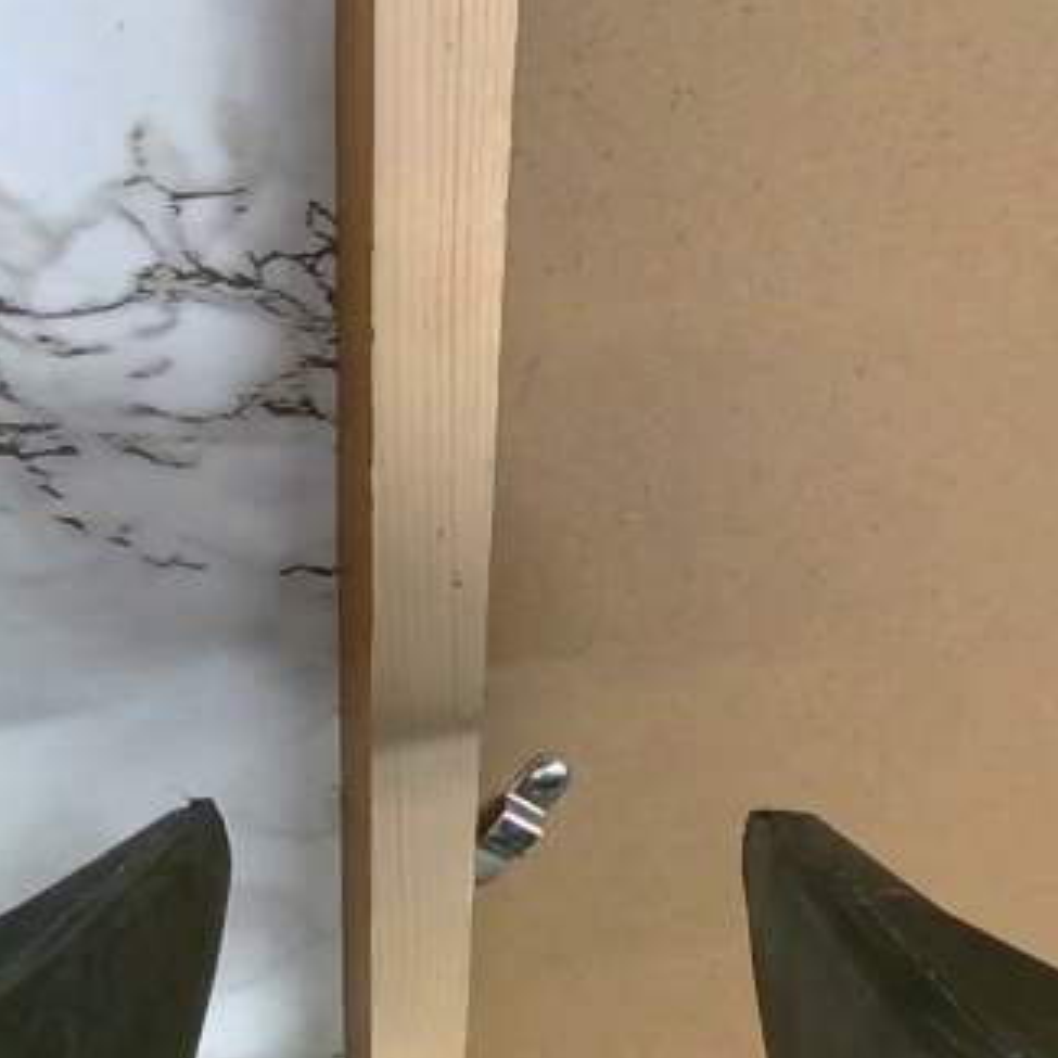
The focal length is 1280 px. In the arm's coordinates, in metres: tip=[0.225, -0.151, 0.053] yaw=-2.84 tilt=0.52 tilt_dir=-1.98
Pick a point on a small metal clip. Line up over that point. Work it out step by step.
Small metal clip: pixel (515, 821)
Spot straight below the gripper: (446, 760)
Gap right in the picture ≈ 0.013 m
Gap up in the picture ≈ -0.021 m
Picture right, in the arm's axes = (cos(yaw), sin(yaw)) = (cos(-2.84), sin(-2.84)) = (-0.955, -0.297)
Picture up, in the arm's axes = (-sin(yaw), cos(yaw)) = (0.297, -0.955)
Move = gap right × picture right + gap up × picture up = 0.013 × (-0.955, -0.297) + (-0.021) × (0.297, -0.955) = (-0.019, 0.016) m
New position = tip + move = (0.225, -0.151) + (-0.019, 0.016) = (0.206, -0.135) m
Distance to move = √((-0.019)² + 0.016²) = 0.025 m
Lined up to begin with (within 0.02 m)? 0.025 ≥ 0.02, so no
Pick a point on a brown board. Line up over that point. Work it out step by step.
Brown board: pixel (1043, 431)
Spot straight below the gripper: (446, 760)
Gap right in the picture ≈ 0.099 m
Gap up in the picture ≈ 0.030 m
Picture right, in the arm's axes = (cos(yaw), sin(yaw)) = (cos(-2.84), sin(-2.84)) = (-0.955, -0.297)
Picture up, in the arm's axes = (-sin(yaw), cos(yaw)) = (0.297, -0.955)
Move = gap right × picture right + gap up × picture up = 0.099 × (-0.955, -0.297) + 0.030 × (0.297, -0.955) = (-0.086, -0.058) m
New position = tip + move = (0.225, -0.151) + (-0.086, -0.058) = (0.139, -0.209) m
Distance to move = √((-0.086)² + (-0.058)²) = 0.104 m
Lined up to begin with (within 0.02 m)? 0.104 ≥ 0.02, so no
